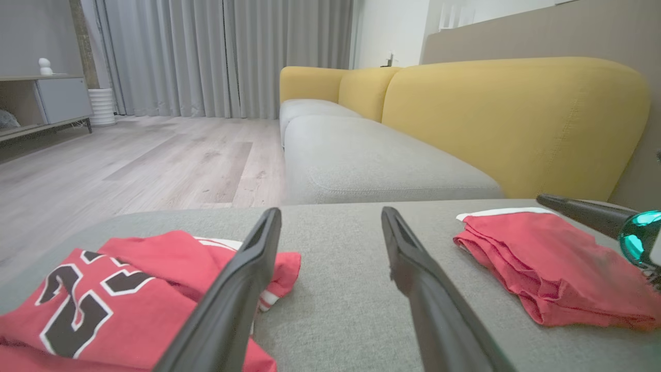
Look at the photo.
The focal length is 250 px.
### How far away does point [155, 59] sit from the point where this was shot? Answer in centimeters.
293.7cm

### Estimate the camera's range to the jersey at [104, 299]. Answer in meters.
0.158m

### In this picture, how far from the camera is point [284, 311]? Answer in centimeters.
21.2cm

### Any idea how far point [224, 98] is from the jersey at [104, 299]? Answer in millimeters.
3638mm

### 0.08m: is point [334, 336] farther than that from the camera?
yep

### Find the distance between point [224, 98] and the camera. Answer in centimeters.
328.8cm

